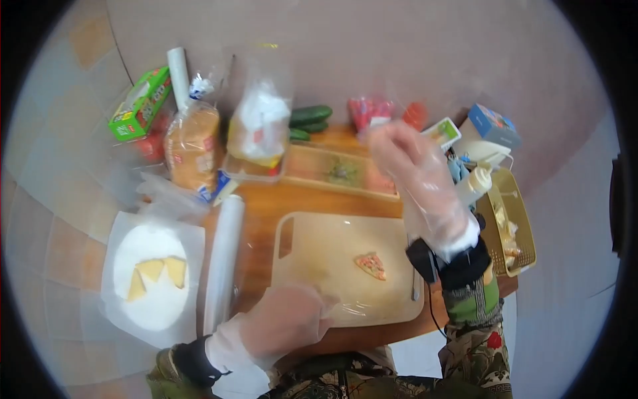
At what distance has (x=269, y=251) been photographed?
391 mm

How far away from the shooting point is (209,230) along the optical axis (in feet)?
1.347

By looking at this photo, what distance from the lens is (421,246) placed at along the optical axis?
8.54 inches

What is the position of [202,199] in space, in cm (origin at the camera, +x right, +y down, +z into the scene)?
(-24.4, -1.4, 40.4)

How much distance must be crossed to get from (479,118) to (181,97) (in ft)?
2.575

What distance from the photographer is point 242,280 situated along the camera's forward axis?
360mm

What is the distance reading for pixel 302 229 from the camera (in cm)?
43.0

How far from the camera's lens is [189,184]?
0.390 m

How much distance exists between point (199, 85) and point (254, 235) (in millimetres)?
321

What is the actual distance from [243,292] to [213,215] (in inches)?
7.30

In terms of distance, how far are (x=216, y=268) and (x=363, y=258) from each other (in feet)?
0.950

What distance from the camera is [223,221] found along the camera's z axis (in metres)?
0.378

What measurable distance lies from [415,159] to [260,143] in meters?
0.284

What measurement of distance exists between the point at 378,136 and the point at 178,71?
454 millimetres

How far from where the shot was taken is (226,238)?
1.201ft

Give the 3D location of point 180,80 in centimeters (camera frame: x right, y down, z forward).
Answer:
(-30.1, -28.2, 32.4)

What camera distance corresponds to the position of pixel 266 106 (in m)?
0.321

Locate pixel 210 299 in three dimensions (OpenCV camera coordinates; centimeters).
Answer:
(-19.1, 17.4, 31.6)
